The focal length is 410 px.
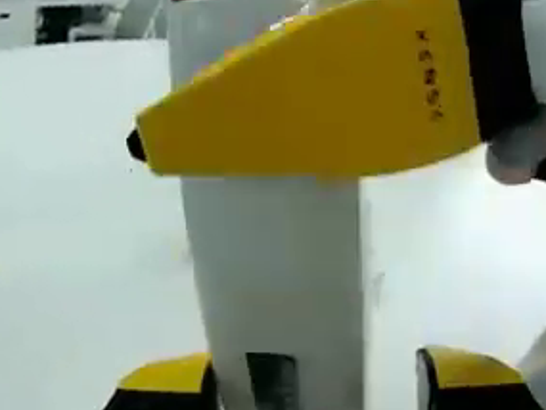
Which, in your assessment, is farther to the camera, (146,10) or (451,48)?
(146,10)

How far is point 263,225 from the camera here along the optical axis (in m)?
0.07

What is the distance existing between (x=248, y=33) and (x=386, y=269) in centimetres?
32.7

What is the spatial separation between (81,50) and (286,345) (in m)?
1.04

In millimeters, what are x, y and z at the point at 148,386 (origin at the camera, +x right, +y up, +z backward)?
(-32, -45, -90)

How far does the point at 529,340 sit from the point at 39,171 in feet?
1.71

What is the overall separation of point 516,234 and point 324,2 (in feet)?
1.58

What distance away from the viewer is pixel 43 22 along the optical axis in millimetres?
1982

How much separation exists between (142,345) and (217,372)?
0.19 m

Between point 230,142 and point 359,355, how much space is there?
0.06m

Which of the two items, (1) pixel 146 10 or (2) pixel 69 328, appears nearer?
(2) pixel 69 328

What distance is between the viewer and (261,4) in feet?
0.20

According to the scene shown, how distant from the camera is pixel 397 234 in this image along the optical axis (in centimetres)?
40.8

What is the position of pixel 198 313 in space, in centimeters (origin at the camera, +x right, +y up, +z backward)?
(-5.5, -7.9, -28.6)

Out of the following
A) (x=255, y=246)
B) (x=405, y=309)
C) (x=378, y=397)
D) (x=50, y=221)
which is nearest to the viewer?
(x=255, y=246)

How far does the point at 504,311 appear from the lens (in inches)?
12.48

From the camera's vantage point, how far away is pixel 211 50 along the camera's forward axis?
0.213ft

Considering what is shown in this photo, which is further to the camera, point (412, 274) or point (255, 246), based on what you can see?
point (412, 274)

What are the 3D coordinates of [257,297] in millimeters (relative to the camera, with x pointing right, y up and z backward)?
(-3, -18, -78)

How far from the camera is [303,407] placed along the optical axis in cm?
8.8

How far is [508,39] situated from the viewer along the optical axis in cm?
5.5

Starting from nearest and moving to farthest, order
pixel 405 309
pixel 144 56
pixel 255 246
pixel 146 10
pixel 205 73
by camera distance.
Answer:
pixel 205 73
pixel 255 246
pixel 405 309
pixel 144 56
pixel 146 10

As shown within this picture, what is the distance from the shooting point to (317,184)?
0.07 m
